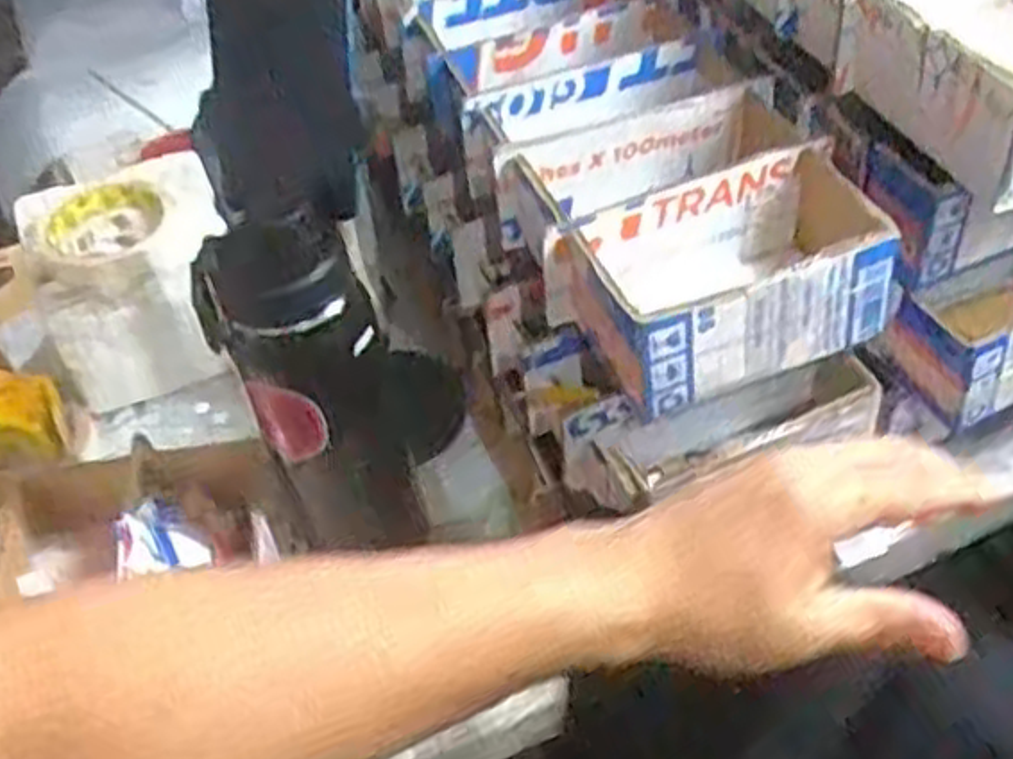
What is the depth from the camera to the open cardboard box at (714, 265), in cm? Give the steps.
Edge pixels: (583, 332), (892, 221)
Real size across the line of sight ≈ 17.9 cm
Apparent size = √((892 − 583)² + (332 − 221)²) = 328 px
Focal length ≈ 1120 px
Distance = focal length × real size / apparent size = 1120 × 17.9 / 328 = 61.1 cm
